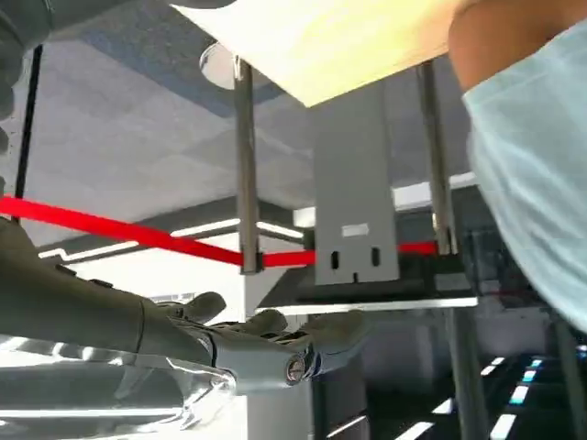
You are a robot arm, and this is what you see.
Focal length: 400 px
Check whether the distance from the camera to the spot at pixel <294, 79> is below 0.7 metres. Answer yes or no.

yes

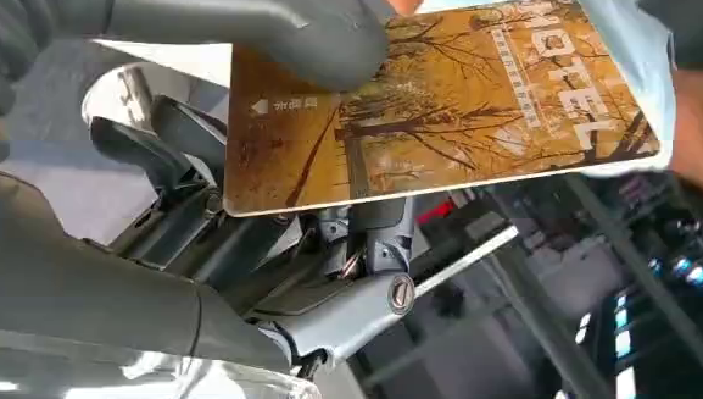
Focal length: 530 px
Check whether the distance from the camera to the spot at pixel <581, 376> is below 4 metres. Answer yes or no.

yes

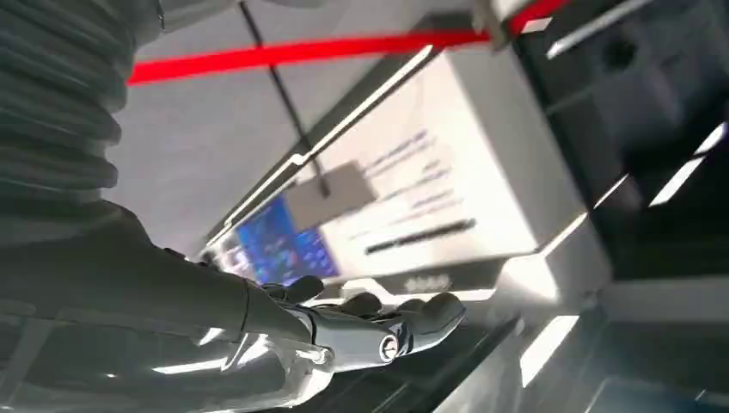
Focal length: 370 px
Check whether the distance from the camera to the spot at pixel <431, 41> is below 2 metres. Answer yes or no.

yes

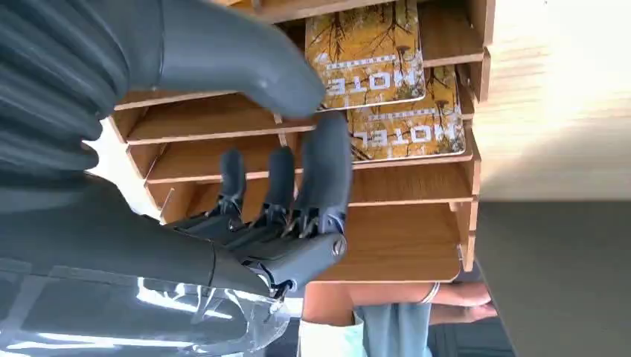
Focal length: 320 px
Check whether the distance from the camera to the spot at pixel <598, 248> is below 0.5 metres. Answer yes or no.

yes

